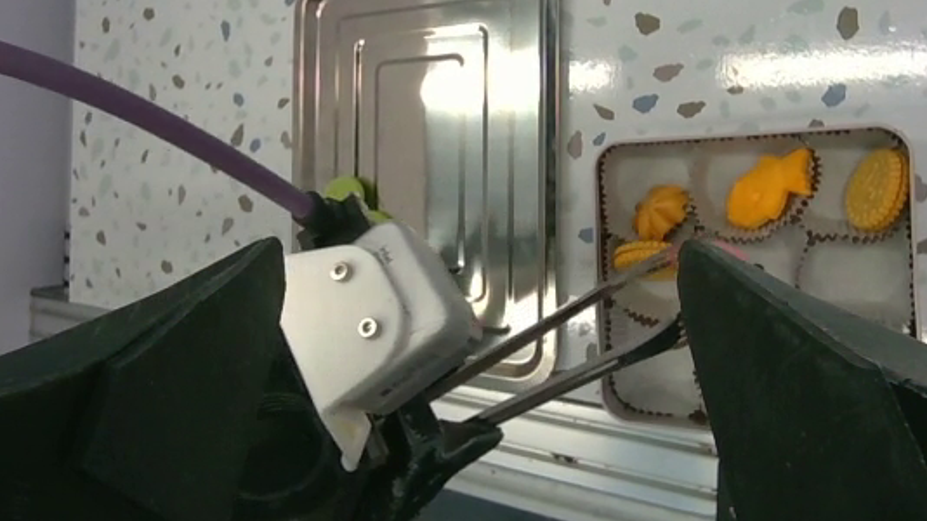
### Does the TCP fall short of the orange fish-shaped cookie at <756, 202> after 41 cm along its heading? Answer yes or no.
no

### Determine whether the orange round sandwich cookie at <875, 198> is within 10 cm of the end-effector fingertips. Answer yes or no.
no

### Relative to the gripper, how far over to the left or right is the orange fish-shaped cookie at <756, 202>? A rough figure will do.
17 cm to the right

